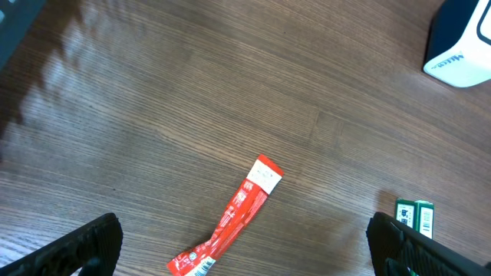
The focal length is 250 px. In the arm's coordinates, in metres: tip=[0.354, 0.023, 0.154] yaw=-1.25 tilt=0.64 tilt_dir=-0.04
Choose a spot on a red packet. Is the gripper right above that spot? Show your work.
Red packet: at (193, 261)
Spot straight below the gripper: (202, 192)
Gap right in the image ≈ -0.007 m
Gap up in the image ≈ -0.065 m
Image right, in the arm's axes = (cos(yaw), sin(yaw)) = (cos(-1.25), sin(-1.25)) = (0.315, -0.949)
Image up, in the arm's axes = (-sin(yaw), cos(yaw)) = (0.949, 0.315)
Move = gap right · image right + gap up · image up = -0.007 · (0.315, -0.949) + (-0.065) · (0.949, 0.315) = (-0.064, -0.014) m
Target = tip + move = (0.354, 0.023) + (-0.064, -0.014) = (0.290, 0.009) m
Distance to move = √((-0.064)² + (-0.014)²) = 0.066 m
Lined up (within 0.02 m)? 0.066 ≥ 0.02, so no
